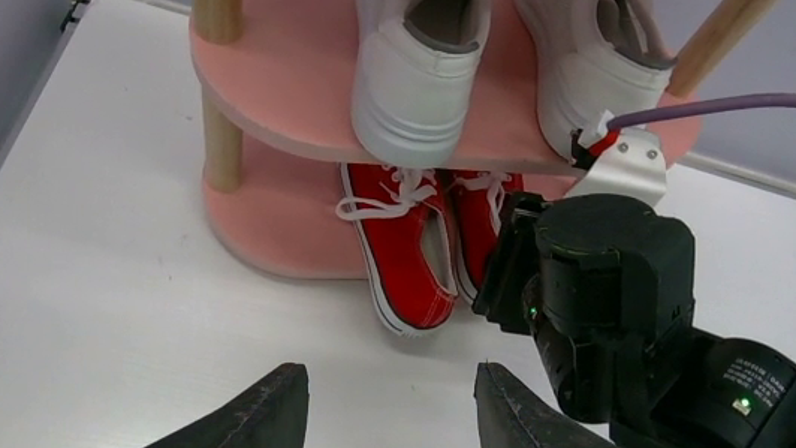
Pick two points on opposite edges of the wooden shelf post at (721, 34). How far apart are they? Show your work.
Real span ≈ 2.7 cm
Edge pixels: (706, 20), (733, 45)
Span in the image = sqrt((733 - 706)^2 + (45 - 20)^2) = 37 px
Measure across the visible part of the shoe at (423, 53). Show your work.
Real span ≈ 7.2 cm
Edge pixels: (360, 51), (481, 55)
Span in the image = sqrt((481 - 360)^2 + (55 - 51)^2) = 121 px
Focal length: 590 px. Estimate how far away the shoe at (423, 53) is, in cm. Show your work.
Distance from the camera = focal length * real span / span in the image = 590 * 7.2 / 121 = 35.1 cm
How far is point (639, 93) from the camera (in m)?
0.355
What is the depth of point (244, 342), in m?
0.494
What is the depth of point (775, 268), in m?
0.704
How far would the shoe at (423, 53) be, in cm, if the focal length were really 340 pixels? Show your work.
Distance from the camera = focal length * real span / span in the image = 340 * 7.2 / 121 = 20.2 cm
